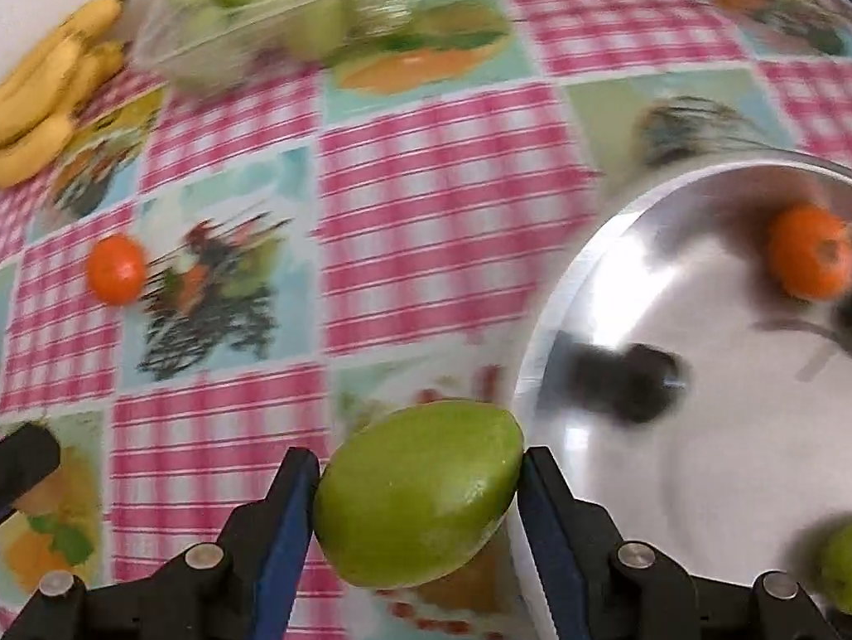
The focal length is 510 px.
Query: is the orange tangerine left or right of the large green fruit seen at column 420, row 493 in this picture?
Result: right
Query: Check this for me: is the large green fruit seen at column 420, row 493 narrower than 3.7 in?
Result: Yep
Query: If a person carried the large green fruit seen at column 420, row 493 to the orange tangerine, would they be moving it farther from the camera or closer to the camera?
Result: farther
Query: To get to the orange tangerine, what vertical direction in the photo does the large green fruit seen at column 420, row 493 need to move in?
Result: up
